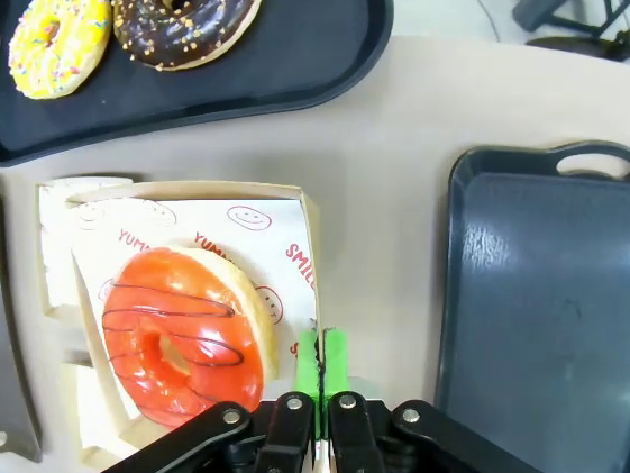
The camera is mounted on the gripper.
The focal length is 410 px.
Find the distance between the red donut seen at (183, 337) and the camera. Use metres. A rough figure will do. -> It's roughly 0.15 m from the lens.
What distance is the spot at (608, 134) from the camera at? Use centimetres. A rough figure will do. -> Around 31 cm.
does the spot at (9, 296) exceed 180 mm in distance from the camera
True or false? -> true
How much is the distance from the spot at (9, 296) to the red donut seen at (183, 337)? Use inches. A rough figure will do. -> Straight line: 17 in.
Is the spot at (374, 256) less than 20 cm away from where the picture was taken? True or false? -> false
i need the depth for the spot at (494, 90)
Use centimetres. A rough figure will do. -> It's about 32 cm away.
